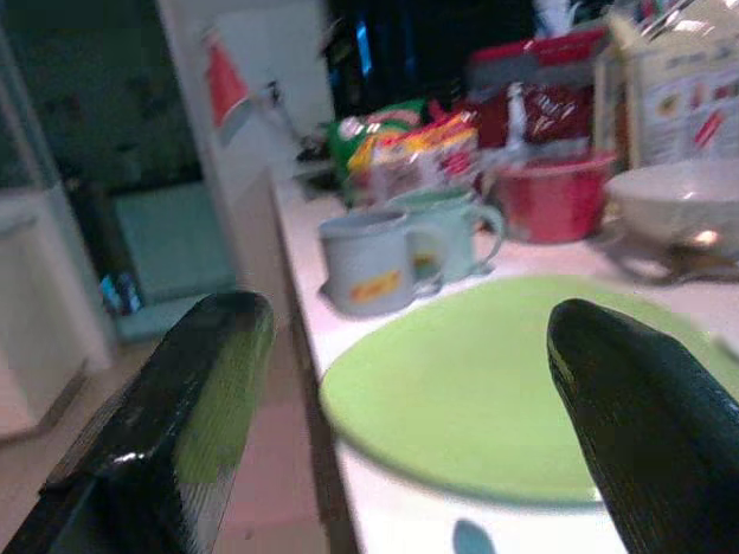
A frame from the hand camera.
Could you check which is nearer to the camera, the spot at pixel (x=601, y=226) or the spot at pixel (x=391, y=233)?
the spot at pixel (x=391, y=233)
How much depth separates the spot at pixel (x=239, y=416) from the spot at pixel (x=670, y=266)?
31.3 centimeters
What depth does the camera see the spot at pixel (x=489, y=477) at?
21.5 centimeters
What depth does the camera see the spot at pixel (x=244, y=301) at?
9.1 centimeters
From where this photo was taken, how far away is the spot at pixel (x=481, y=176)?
57.1 centimeters
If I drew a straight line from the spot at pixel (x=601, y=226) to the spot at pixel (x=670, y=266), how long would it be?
11.6 centimeters
